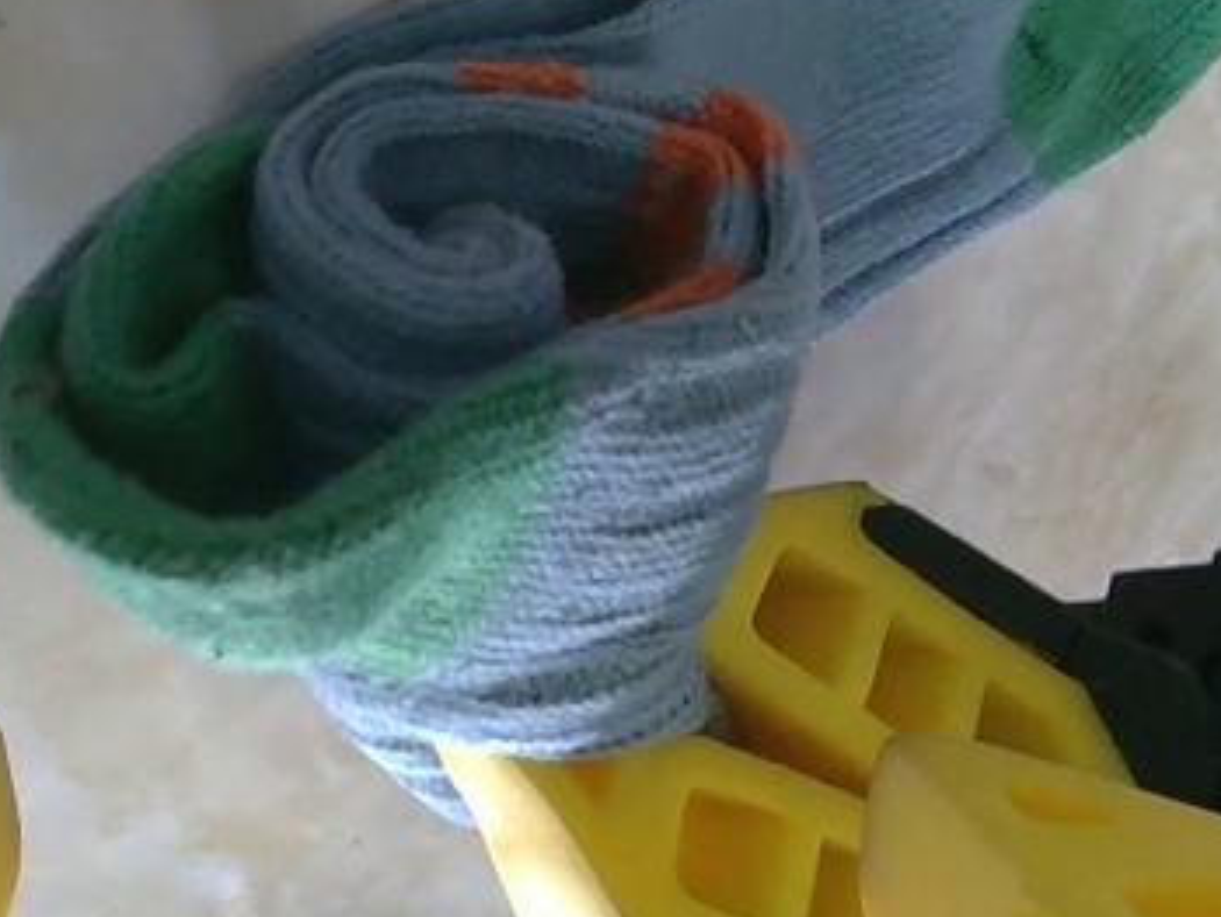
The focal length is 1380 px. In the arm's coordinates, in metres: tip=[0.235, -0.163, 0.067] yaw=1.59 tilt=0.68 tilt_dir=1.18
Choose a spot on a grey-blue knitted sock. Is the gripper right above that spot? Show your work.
Grey-blue knitted sock: pixel (734, 116)
Spot straight below the gripper: (337, 665)
Offset right in the image ≈ 0.046 m
Offset up in the image ≈ 0.027 m
Image right, in the arm's axes = (cos(yaw), sin(yaw)) = (cos(1.59), sin(1.59)) = (-0.019, 1.000)
Image up, in the arm's axes = (-sin(yaw), cos(yaw)) = (-1.000, -0.019)
Move = offset right × image right + offset up × image up = 0.046 × (-0.019, 1.000) + 0.027 × (-1.000, -0.019) = (-0.028, 0.045) m
New position = tip + move = (0.235, -0.163) + (-0.028, 0.045) = (0.207, -0.118) m
Distance to move = √((-0.028)² + 0.045²) = 0.053 m
Lined up (within 0.02 m)? 0.053 ≥ 0.02, so no
